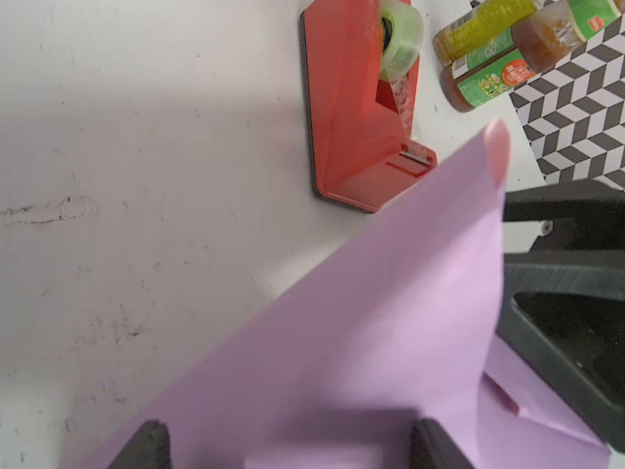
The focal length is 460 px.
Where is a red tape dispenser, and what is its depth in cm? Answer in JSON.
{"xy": [356, 103], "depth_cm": 30.2}
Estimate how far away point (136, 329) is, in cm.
21.3
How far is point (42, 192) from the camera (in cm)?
20.8
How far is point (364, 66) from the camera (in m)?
0.307
